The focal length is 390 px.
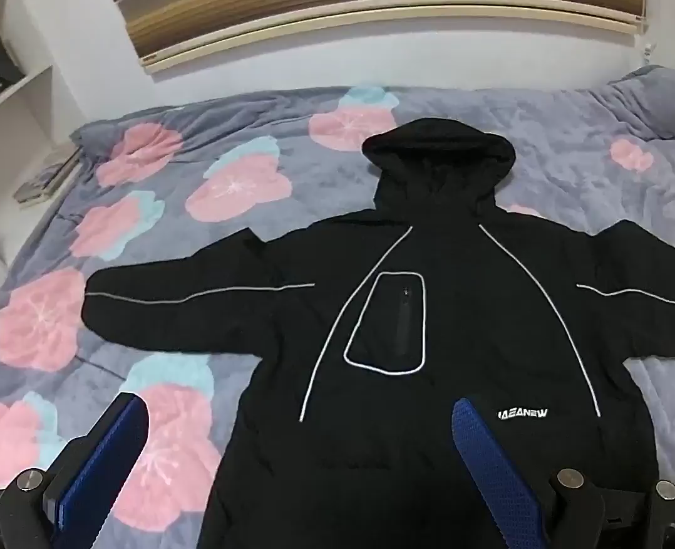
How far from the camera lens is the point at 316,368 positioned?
1.574 ft

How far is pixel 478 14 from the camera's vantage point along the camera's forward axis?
28.05 inches

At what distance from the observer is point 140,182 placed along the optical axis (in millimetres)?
883

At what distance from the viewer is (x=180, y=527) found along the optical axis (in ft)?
1.18

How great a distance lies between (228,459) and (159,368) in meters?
0.20

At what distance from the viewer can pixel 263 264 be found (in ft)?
1.93

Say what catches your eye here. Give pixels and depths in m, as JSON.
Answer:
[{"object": "black hooded jacket", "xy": [436, 310], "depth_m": 0.513}, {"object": "grey quilt", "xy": [161, 247], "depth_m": 0.699}]

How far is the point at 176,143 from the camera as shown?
3.076 feet

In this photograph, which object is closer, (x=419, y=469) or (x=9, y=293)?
(x=419, y=469)

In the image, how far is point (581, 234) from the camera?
551 millimetres

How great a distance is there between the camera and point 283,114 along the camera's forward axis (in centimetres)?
92.2

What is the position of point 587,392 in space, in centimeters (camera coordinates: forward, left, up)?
(39.0, -31.1, -13.9)

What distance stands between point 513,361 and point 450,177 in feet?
1.22

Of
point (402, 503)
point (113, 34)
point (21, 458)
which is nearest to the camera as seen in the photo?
point (402, 503)

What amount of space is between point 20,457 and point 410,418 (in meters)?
0.62

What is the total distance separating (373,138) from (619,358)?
544mm

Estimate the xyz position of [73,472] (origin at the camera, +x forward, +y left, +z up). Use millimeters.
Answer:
(64, 58, -44)

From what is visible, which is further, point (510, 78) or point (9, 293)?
point (510, 78)
